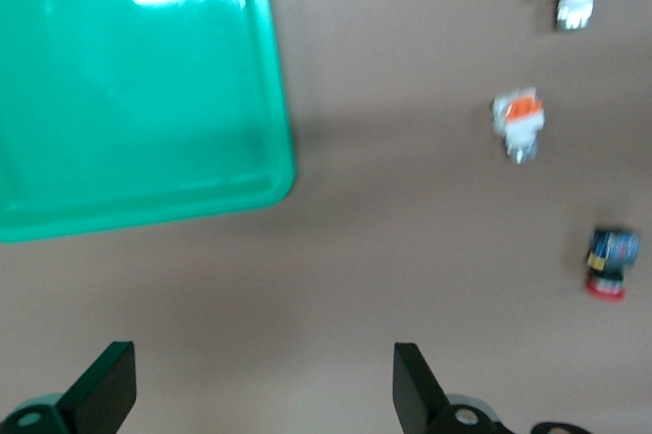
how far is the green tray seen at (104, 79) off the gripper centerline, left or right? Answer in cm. left 17.3
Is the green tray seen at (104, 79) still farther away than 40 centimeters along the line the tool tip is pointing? No.
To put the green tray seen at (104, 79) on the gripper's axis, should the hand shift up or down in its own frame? up
